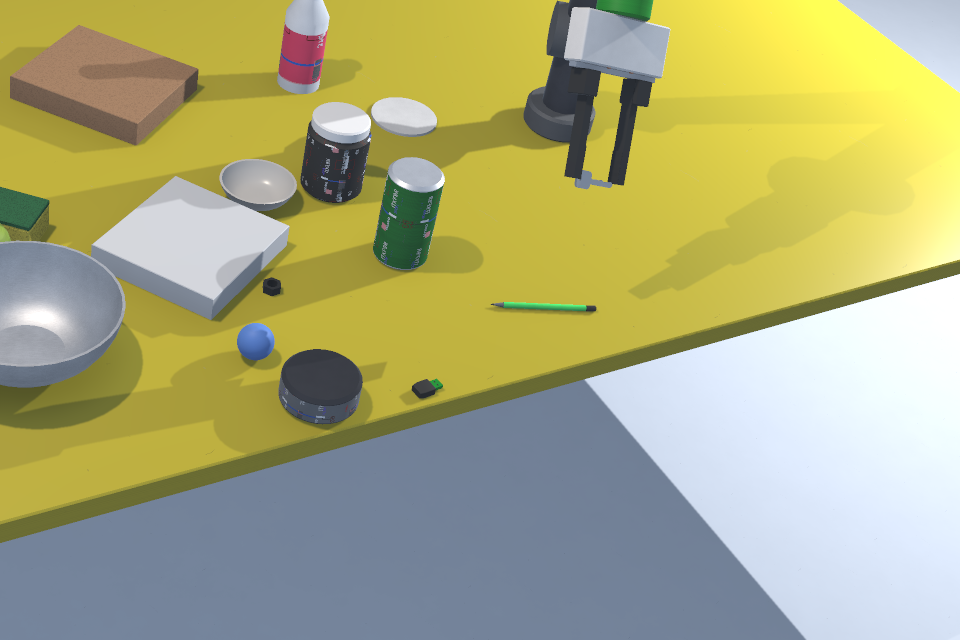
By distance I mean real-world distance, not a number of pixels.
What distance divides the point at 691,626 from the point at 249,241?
1010 mm

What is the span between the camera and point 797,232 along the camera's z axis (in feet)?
6.449

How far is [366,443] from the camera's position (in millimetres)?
2418

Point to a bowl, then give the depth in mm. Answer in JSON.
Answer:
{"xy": [257, 184], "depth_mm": 1794}

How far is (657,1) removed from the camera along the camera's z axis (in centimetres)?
241.5

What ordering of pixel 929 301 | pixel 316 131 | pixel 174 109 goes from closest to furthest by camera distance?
pixel 316 131 → pixel 174 109 → pixel 929 301

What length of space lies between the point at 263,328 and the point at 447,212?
1.242ft

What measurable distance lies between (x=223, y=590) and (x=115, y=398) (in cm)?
72.7

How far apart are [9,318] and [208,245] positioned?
0.774 ft

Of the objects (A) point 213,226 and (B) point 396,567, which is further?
(B) point 396,567

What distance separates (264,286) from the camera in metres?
1.640

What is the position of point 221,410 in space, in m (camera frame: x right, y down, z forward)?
(-0.264, 0.093, 1.493)

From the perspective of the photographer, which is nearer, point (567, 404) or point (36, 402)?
point (36, 402)

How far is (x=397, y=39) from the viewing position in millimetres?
2145

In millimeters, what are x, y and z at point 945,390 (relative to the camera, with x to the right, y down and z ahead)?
(908, 138, 2848)

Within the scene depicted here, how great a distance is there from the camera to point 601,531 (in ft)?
7.787

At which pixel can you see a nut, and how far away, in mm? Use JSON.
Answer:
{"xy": [271, 286], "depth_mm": 1658}

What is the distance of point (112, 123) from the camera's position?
180.3 cm

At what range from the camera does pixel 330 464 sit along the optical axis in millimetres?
2366
